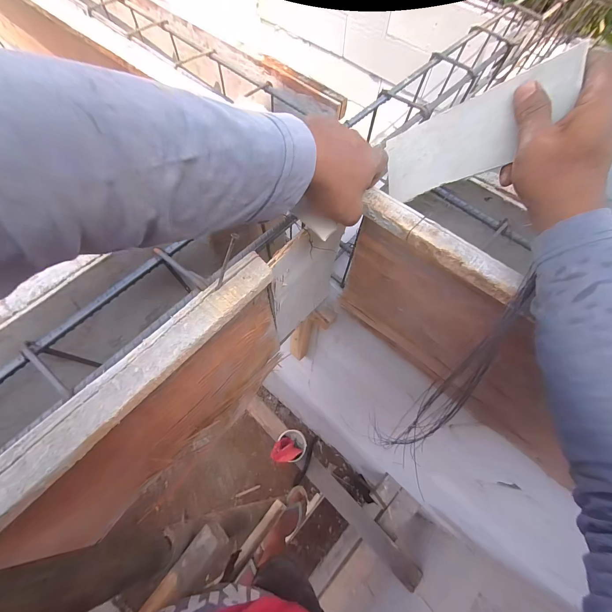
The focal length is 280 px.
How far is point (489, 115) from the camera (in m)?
0.29
